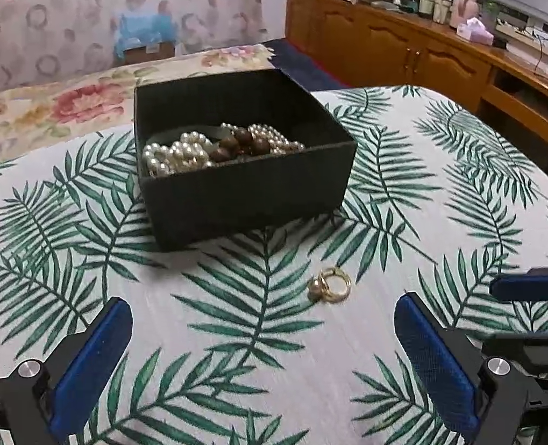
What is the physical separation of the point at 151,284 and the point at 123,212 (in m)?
0.067

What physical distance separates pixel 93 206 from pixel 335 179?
17.1 centimetres

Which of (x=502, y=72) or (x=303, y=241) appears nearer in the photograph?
(x=303, y=241)

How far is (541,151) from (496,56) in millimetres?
443

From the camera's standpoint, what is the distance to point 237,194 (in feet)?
0.602

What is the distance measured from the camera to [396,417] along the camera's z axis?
0.133 m

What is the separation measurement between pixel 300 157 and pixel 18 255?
201 millimetres

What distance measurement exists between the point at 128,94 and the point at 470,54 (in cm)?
130.0

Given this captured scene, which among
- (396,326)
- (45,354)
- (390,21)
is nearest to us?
(396,326)

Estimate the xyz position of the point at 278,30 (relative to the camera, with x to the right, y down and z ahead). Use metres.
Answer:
(0.038, -1.344, 2.051)

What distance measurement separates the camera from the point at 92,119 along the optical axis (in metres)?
0.853

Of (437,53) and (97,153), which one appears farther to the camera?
(437,53)

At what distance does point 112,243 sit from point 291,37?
2.271m

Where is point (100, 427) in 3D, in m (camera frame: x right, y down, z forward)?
(-0.080, 0.098, 0.118)

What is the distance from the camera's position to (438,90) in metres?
1.232

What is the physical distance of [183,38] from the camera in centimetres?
178.7

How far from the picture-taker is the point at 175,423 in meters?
0.127

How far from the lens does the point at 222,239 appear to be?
20.6 centimetres

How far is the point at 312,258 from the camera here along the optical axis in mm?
200

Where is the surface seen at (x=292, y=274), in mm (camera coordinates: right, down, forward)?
(11, 30, 191)

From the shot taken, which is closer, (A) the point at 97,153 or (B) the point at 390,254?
(B) the point at 390,254

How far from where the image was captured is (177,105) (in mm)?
254

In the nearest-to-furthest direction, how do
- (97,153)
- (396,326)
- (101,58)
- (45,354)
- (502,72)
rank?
(396,326)
(45,354)
(97,153)
(502,72)
(101,58)
